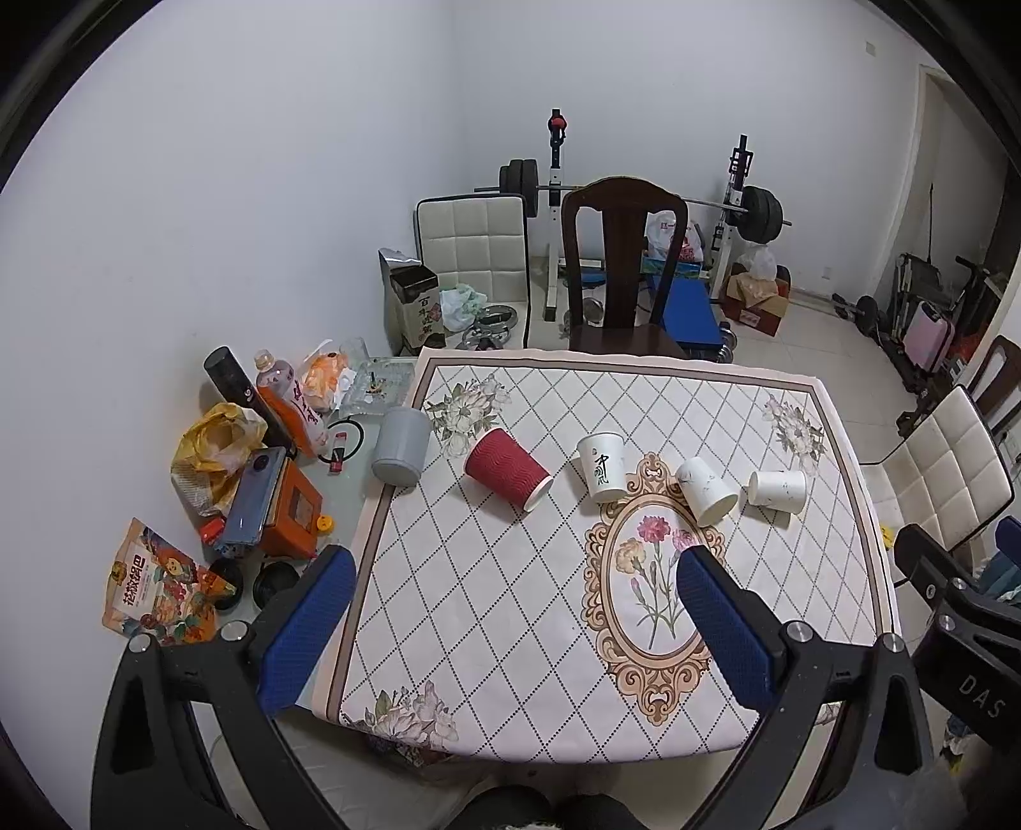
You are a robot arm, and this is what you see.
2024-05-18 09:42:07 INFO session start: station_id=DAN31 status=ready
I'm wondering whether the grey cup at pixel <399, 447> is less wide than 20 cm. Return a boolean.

True

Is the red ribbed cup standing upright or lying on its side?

Lying on its side

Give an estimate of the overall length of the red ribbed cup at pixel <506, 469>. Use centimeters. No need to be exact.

12 cm.

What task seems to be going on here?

Picking up or arranging cups

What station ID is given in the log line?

The station ID is DAN31.

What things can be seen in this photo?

There is a table with a floral tablecloth and several cups, snack packages and bottles to the left, chairs, and a barbell on a rack behind.

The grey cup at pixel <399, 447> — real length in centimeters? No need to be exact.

12 cm.

